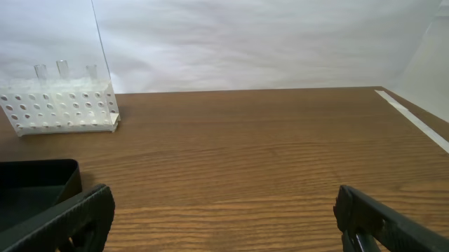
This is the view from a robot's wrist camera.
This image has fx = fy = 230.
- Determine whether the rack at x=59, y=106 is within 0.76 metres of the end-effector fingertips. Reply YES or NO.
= YES.
